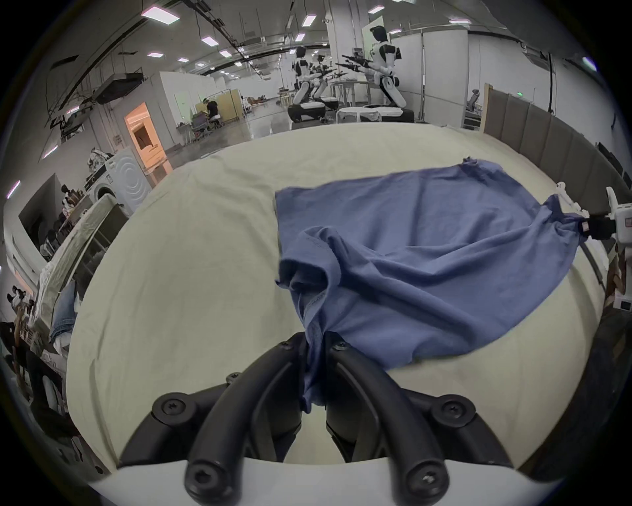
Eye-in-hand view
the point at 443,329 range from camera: 132 mm
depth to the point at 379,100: 3335 mm
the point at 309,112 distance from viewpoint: 2851 mm
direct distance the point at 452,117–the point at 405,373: 3331 mm
